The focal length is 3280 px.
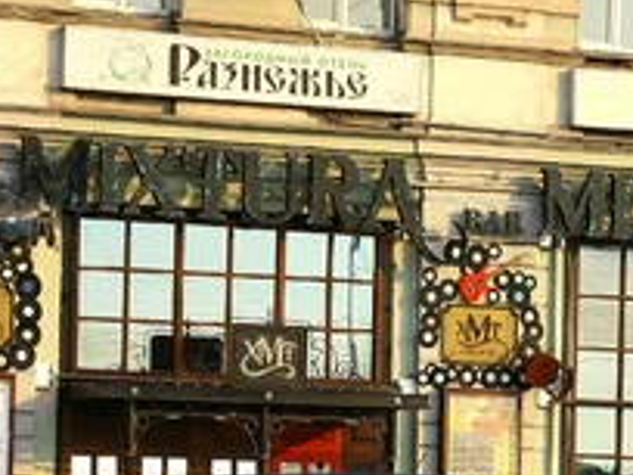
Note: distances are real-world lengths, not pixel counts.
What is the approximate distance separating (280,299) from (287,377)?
88 cm

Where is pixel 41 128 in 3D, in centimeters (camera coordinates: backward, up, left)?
(-3297, 109, 275)

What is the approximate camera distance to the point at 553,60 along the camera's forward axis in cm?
3534

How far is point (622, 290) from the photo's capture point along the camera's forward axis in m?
35.8

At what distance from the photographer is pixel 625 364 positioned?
117 feet

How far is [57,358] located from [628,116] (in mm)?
6926

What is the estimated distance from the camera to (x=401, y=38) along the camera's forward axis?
3464cm

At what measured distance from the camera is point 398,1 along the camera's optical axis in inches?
1369

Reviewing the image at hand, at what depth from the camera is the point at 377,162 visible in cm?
3441

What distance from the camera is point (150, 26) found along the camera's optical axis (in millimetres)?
33576

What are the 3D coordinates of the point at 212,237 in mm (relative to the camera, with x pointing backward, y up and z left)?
(-33929, -1, 1074)

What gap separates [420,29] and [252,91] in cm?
208

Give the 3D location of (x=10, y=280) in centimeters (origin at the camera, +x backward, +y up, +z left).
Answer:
(-3274, -43, 304)

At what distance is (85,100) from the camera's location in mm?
33285

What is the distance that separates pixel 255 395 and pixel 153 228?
6.80 feet

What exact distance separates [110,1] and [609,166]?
19.1 feet

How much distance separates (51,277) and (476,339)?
15.7ft

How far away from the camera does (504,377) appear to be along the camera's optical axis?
35.0 metres
